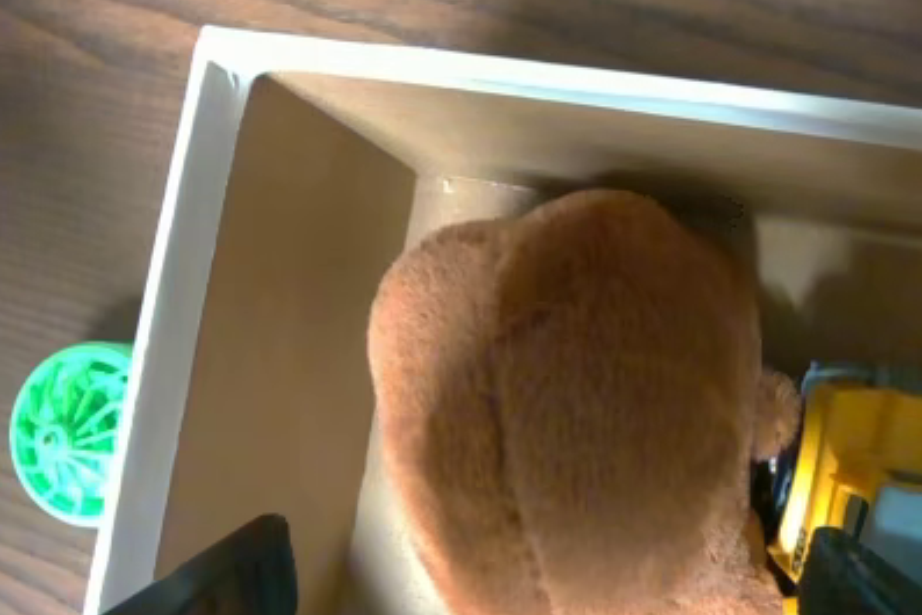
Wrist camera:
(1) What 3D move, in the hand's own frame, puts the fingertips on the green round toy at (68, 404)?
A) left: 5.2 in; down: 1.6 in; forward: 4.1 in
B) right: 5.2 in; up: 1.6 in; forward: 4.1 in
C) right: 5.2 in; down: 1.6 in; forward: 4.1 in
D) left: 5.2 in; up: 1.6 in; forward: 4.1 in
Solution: A
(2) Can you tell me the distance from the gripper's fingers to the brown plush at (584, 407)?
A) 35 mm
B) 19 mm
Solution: A
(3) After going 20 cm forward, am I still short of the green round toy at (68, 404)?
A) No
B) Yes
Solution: A
